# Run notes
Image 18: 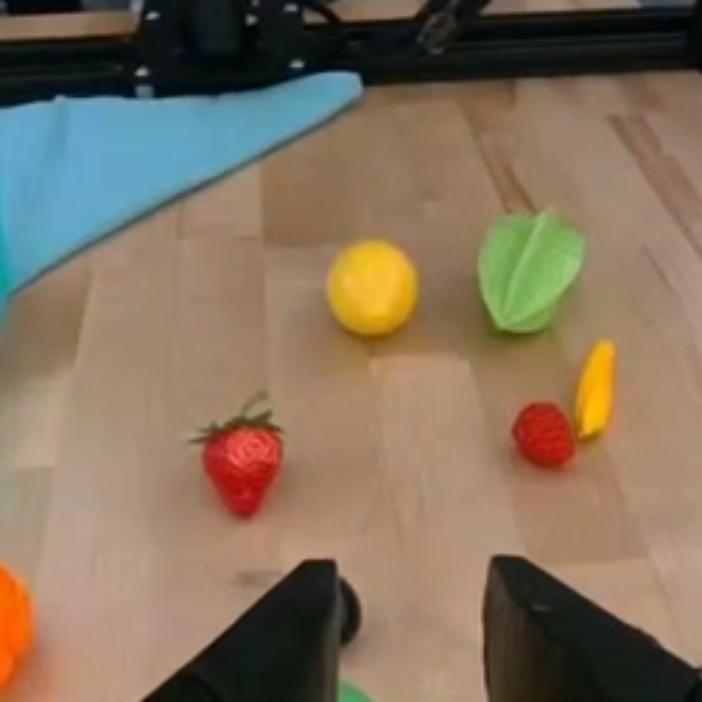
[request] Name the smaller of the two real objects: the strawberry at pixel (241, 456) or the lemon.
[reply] the strawberry
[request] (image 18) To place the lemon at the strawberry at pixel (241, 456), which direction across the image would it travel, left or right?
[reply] left
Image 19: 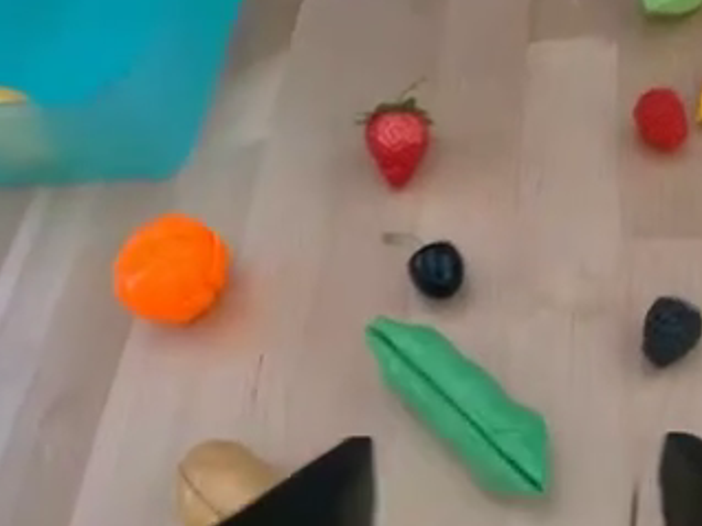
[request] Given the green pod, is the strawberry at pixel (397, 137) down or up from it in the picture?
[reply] up
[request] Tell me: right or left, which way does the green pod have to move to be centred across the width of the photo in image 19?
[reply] left
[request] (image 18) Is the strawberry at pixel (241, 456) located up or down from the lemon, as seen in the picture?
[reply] down
